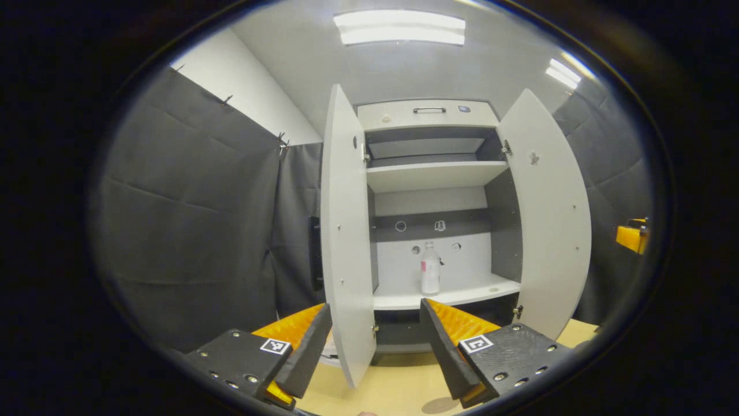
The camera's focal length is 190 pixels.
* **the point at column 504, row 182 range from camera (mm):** 541
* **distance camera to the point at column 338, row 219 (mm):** 316
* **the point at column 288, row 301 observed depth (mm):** 1004
